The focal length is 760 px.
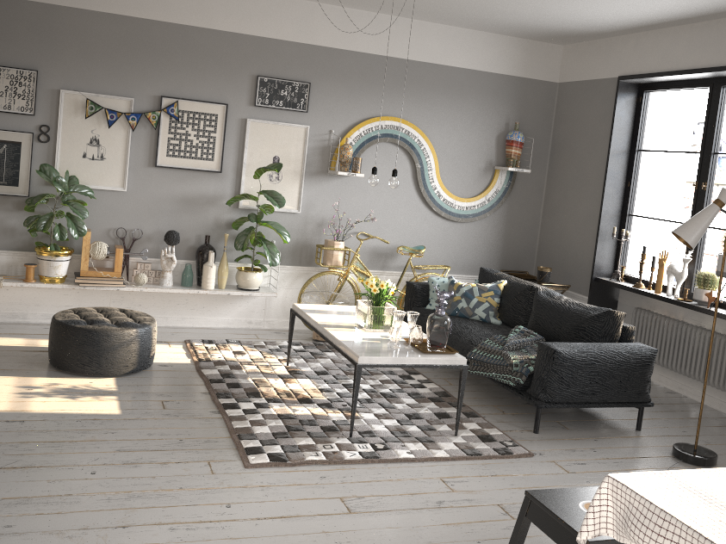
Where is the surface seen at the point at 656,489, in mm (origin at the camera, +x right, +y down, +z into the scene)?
(854, 630, 2296)

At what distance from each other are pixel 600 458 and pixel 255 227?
3383 millimetres

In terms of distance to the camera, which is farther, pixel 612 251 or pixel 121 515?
pixel 612 251

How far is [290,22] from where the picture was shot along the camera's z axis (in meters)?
6.64

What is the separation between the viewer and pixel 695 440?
16.1ft

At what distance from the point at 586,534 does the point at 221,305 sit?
16.3ft

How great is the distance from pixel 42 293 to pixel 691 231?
196 inches

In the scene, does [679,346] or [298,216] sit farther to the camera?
[298,216]

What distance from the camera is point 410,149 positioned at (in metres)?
7.23

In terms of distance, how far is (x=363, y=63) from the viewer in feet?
22.8

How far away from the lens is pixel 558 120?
25.2ft

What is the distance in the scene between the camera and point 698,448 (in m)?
4.96

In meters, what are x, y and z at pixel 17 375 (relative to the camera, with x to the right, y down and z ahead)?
(-2.26, 0.68, 4.98)

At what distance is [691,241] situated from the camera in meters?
4.67

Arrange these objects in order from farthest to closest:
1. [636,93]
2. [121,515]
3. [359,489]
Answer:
[636,93] > [359,489] > [121,515]

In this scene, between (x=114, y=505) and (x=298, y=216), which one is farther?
(x=298, y=216)

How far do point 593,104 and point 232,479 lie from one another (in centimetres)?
511

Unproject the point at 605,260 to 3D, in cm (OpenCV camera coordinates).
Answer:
(222, -11, 709)

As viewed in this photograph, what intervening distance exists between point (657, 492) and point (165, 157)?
16.9 feet

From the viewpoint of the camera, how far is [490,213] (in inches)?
301

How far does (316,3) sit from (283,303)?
2746 millimetres

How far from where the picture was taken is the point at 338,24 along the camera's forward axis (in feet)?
22.3

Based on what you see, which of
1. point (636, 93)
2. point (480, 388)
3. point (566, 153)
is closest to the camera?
point (480, 388)
